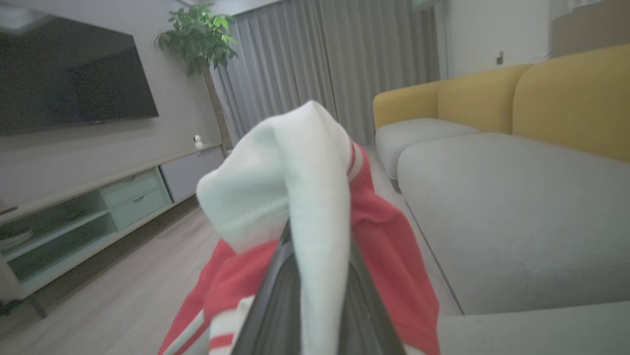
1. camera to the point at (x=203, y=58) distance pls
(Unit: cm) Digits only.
273.6
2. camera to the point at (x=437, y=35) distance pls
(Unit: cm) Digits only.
292.9
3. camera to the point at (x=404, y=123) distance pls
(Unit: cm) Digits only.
222.4
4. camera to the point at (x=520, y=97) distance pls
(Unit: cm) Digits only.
118.3
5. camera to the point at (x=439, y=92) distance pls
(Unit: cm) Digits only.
230.2
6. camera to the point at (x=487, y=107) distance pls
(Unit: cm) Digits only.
147.7
